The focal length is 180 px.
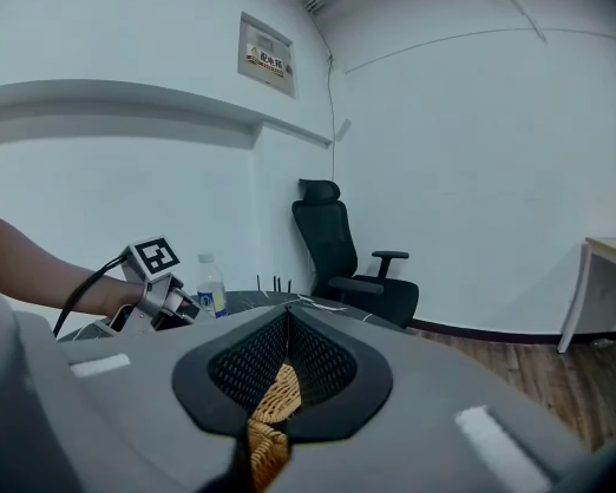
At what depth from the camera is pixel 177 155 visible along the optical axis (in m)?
0.595

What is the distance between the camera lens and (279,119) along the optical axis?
2.684 feet

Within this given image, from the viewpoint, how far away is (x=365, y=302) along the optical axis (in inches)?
34.91

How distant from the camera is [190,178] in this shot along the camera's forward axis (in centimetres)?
66.3

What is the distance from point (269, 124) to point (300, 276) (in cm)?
95.6

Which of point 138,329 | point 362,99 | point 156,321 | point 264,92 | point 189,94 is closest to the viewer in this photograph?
point 138,329

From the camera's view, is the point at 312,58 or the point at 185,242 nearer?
the point at 185,242

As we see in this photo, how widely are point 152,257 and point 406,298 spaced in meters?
1.088

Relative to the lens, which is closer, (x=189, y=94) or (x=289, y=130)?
(x=189, y=94)

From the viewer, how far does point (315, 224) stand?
1021 millimetres

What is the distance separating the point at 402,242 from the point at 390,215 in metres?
0.210

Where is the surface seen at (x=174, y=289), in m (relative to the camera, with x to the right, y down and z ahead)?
(-0.185, 0.066, 0.210)

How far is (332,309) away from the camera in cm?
43.9

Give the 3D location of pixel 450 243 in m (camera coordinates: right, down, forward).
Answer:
(0.906, 0.007, 0.990)

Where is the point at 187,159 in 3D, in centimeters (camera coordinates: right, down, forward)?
(-54.6, -38.1, 63.3)

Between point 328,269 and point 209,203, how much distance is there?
72.0 cm

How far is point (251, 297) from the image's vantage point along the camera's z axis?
496mm

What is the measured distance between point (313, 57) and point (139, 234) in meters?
1.699

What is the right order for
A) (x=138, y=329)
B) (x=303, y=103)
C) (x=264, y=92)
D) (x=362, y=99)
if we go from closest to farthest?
(x=138, y=329) < (x=264, y=92) < (x=303, y=103) < (x=362, y=99)

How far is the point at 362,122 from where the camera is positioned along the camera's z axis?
1131 mm

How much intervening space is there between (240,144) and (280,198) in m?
0.382

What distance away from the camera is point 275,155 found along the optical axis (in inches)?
35.31
